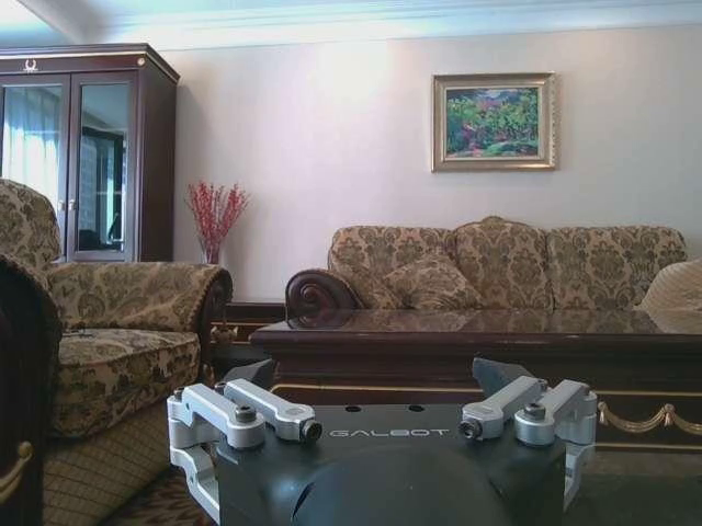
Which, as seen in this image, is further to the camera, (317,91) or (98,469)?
(317,91)

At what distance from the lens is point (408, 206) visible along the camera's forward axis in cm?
289.8

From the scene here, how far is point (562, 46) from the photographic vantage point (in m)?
2.864

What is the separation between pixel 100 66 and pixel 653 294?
345.7 cm

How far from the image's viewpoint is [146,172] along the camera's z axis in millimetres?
2685

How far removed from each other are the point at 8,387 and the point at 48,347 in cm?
9.1

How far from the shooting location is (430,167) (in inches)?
113.88

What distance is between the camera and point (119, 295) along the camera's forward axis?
1.468m

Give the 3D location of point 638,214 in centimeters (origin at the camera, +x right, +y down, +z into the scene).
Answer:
(183.5, -35.5, 277.0)

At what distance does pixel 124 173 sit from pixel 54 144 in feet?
1.745

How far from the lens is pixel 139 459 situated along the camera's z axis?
44.34 inches

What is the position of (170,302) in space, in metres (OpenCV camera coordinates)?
(-0.605, 0.112, 1.419)

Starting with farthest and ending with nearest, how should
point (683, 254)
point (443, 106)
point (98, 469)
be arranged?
point (443, 106), point (683, 254), point (98, 469)

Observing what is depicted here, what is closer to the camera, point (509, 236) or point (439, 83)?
point (509, 236)

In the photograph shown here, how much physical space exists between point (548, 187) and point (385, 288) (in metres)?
1.446

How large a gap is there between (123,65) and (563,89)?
281.8 cm

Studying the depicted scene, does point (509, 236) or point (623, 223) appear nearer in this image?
point (509, 236)

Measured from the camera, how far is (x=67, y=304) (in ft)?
4.783

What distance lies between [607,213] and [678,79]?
0.986 metres

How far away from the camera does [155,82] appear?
2.763 m

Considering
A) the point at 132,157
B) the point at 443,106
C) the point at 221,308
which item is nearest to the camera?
the point at 221,308

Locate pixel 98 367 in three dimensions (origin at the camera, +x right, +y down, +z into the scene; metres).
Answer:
(-0.537, 0.207, 0.898)

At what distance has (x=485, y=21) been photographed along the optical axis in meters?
2.911
